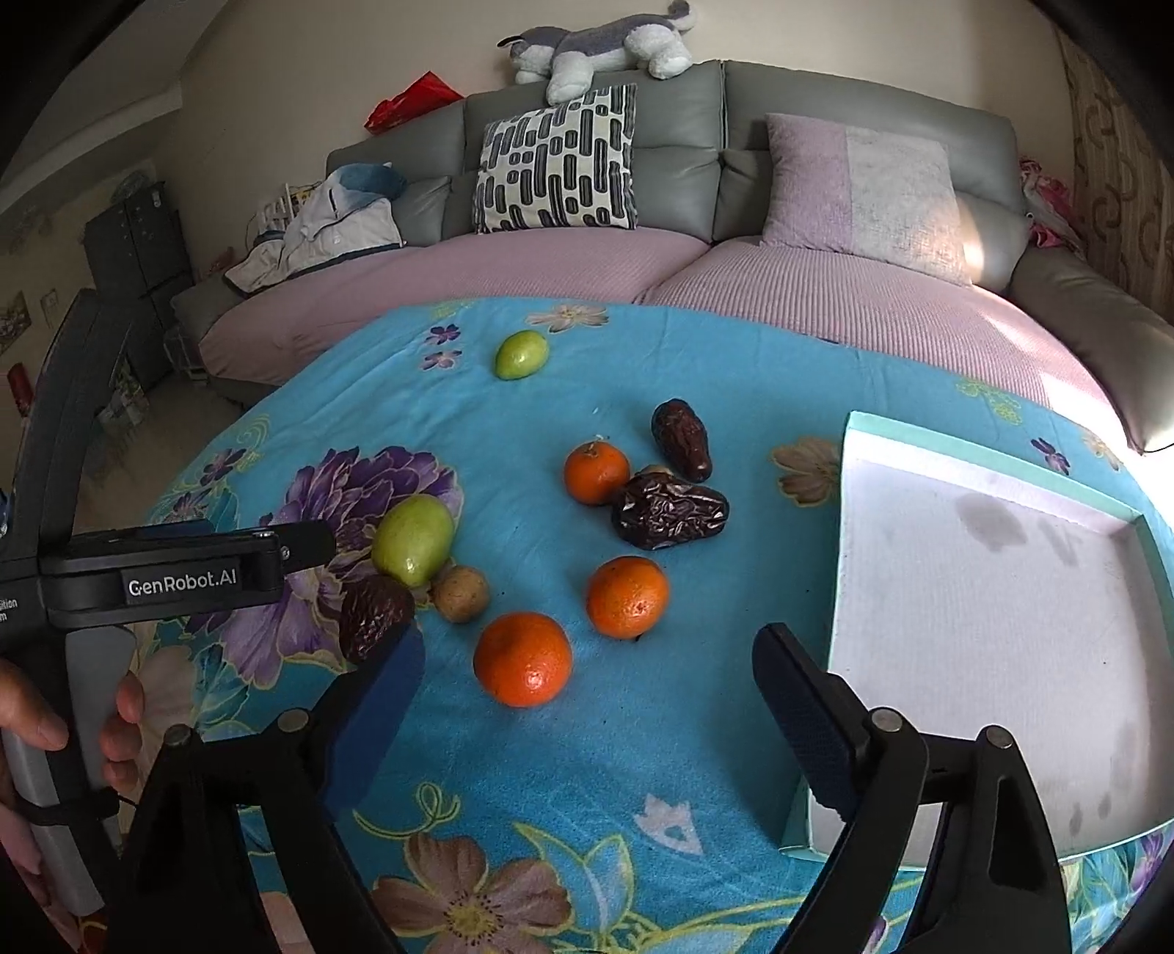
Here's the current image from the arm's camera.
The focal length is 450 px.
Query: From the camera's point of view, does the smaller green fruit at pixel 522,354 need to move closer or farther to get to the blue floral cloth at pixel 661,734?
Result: closer
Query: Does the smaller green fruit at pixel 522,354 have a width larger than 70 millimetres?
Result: no
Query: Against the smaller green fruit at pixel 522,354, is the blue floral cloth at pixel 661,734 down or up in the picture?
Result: down
